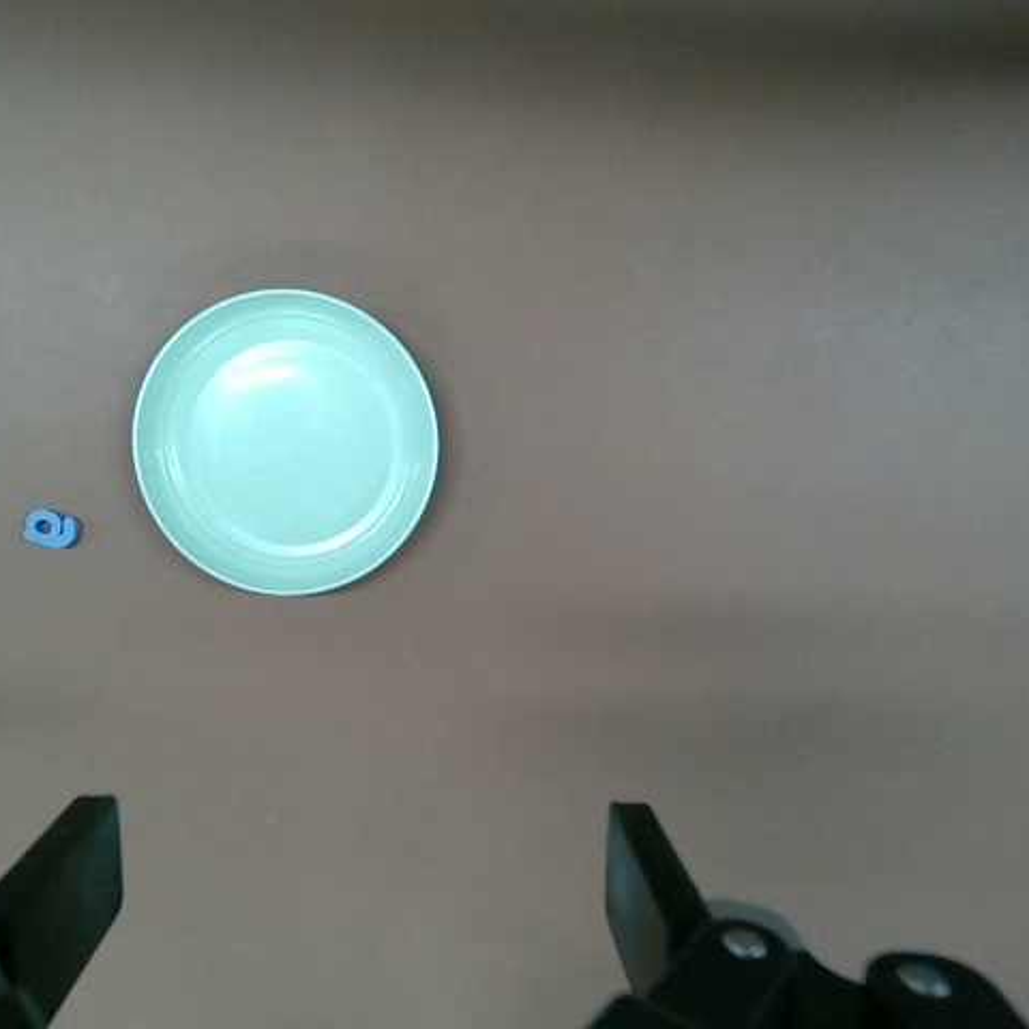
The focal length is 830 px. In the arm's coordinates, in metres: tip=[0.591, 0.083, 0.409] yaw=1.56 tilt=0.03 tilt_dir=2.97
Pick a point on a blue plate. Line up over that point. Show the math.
Blue plate: pixel (284, 412)
Going straight down, the gripper lands at: (401, 555)
Gap right in the image ≈ -0.078 m
Gap up in the image ≈ 0.098 m
Image right, in the arm's axes = (cos(yaw), sin(yaw)) = (cos(1.56), sin(1.56)) = (0.011, 1.000)
Image up, in the arm's axes = (-sin(yaw), cos(yaw)) = (-1.000, 0.011)
Move = gap right × image right + gap up × image up = -0.078 × (0.011, 1.000) + 0.098 × (-1.000, 0.011) = (-0.099, -0.077) m
Goal = tip + move = (0.591, 0.083) + (-0.099, -0.077) = (0.492, 0.006) m
Distance to move = √((-0.099)² + (-0.077)²) = 0.125 m
Lined up before moving (within 0.02 m)? 0.125 ≥ 0.02, so no
